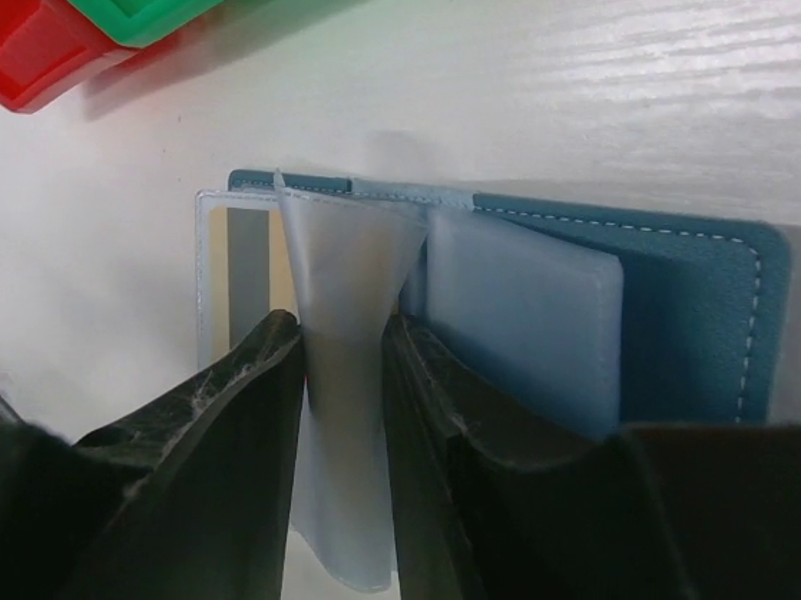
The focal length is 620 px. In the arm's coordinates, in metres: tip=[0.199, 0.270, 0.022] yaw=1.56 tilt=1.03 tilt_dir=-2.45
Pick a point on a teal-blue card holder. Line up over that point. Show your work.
Teal-blue card holder: pixel (697, 297)
Where the gripper would land: (391, 317)
Offset right in the picture ≈ 0.074 m
Offset up in the picture ≈ 0.019 m
Picture right, in the arm's axes = (cos(yaw), sin(yaw)) = (cos(1.56), sin(1.56)) = (0.011, 1.000)
Picture up, in the arm's axes = (-sin(yaw), cos(yaw)) = (-1.000, 0.011)
Move = offset right · picture right + offset up · picture up = 0.074 · (0.011, 1.000) + 0.019 · (-1.000, 0.011) = (-0.018, 0.074) m
Goal = tip + move = (0.199, 0.270) + (-0.018, 0.074) = (0.181, 0.344) m
Distance to move = √((-0.018)² + 0.074²) = 0.076 m
Lined up before moving (within 0.02 m)? 0.076 ≥ 0.02, so no
